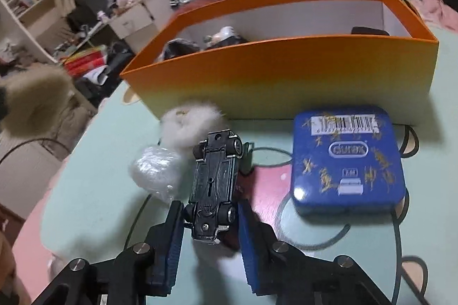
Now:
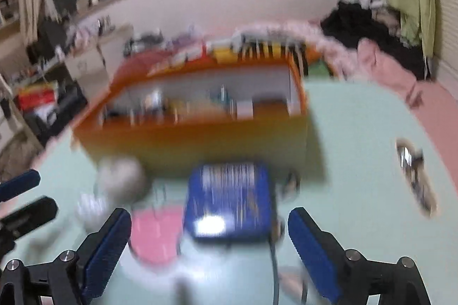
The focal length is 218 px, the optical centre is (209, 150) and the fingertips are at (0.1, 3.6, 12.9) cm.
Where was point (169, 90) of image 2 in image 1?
[240, 22]
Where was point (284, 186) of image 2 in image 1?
[404, 144]
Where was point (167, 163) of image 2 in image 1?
[253, 113]
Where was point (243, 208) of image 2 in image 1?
[371, 167]
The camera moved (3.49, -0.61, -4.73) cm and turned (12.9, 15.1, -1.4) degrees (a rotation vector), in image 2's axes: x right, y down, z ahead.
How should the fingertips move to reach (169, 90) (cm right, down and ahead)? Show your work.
In image 1: (240, 22)
Lens distortion: too large to triangulate
Depth by eye ≈ 29.0 cm
Right of the camera ≈ -5.5 cm
Down from the camera ≈ -8.4 cm
From the fingertips = (right, down, depth) - fingertips = (-5.5, -8.4, 29.0) - (0.1, 3.6, 12.9) = (-5.6, -12.0, 16.1) cm
If I closed now, would that point be between the fingertips? no
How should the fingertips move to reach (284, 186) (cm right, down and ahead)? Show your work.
In image 1: (404, 144)
Lens distortion: too large to triangulate
Depth by eye ≈ 17.8 cm
Right of the camera ≈ 6.5 cm
Down from the camera ≈ 3.1 cm
From the fingertips = (right, down, depth) - fingertips = (6.5, 3.1, 17.8) - (0.1, 3.6, 12.9) = (6.4, -0.5, 4.9) cm
If I closed now, would that point be between the fingertips? no
